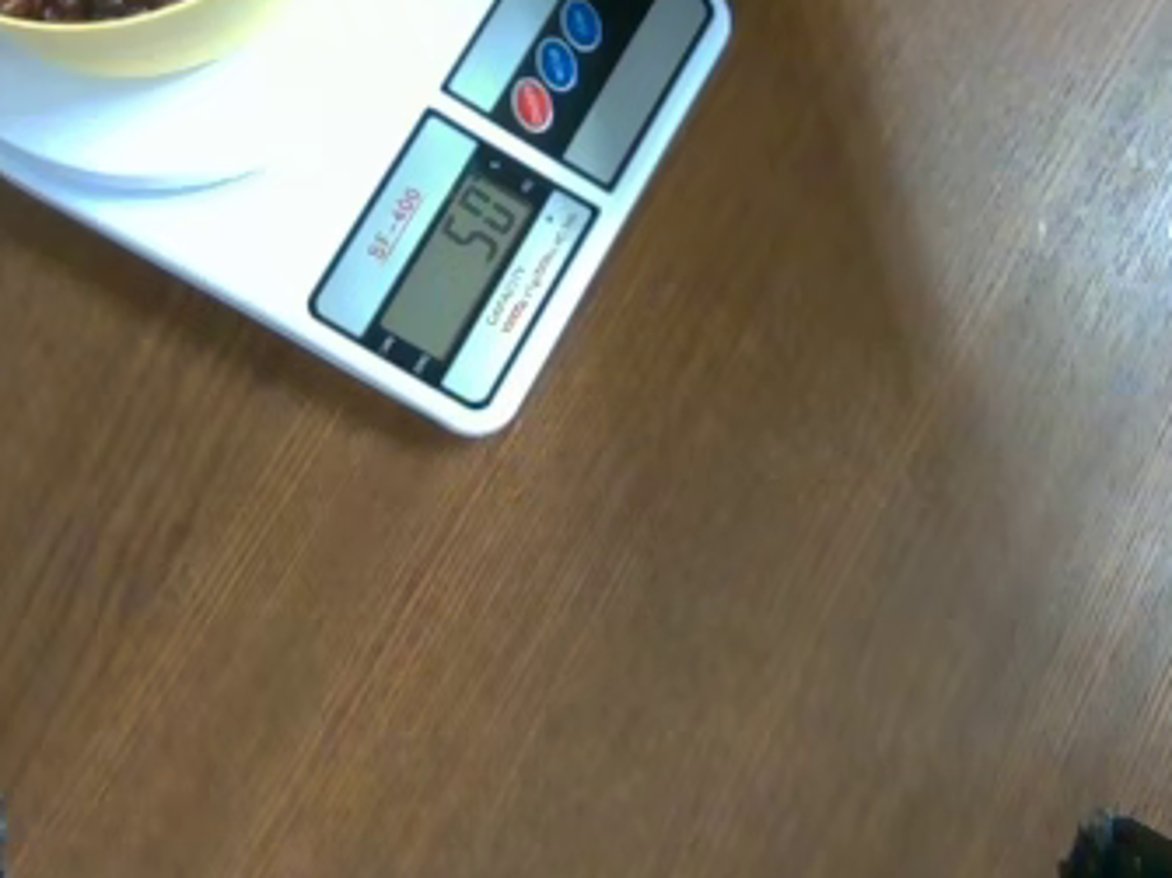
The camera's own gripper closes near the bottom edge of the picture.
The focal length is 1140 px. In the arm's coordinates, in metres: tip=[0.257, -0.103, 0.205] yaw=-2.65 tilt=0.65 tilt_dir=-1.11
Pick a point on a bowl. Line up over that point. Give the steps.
Bowl: pixel (169, 33)
Where the gripper would land: (527, 743)
Gap right in the picture: about -0.084 m
Gap up in the picture: about 0.162 m
Picture right, in the arm's axes = (cos(yaw), sin(yaw)) = (cos(-2.65), sin(-2.65)) = (-0.882, -0.472)
Picture up, in the arm's axes = (-sin(yaw), cos(yaw)) = (0.472, -0.882)
Move = gap right * picture right + gap up * picture up = -0.084 * (-0.882, -0.472) + 0.162 * (0.472, -0.882) = (0.151, -0.103) m
Target = tip + move = (0.257, -0.103) + (0.151, -0.103) = (0.408, -0.206) m
Length of the move = sqrt(0.151^2 + (-0.103)^2) = 0.183 m
Lined up before the move (within 0.02 m)? 0.183 >= 0.02, so no
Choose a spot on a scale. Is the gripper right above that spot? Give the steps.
Scale: pixel (386, 173)
Where the gripper would land: (527, 743)
Gap right in the picture: about -0.040 m
Gap up in the picture: about 0.152 m
Picture right, in the arm's axes = (cos(yaw), sin(yaw)) = (cos(-2.65), sin(-2.65)) = (-0.882, -0.472)
Picture up, in the arm's axes = (-sin(yaw), cos(yaw)) = (0.472, -0.882)
Move = gap right * picture right + gap up * picture up = -0.040 * (-0.882, -0.472) + 0.152 * (0.472, -0.882) = (0.107, -0.115) m
Target = tip + move = (0.257, -0.103) + (0.107, -0.115) = (0.364, -0.218) m
Length of the move = sqrt(0.107^2 + (-0.115)^2) = 0.157 m
Lined up (within 0.02 m)? 0.157 >= 0.02, so no
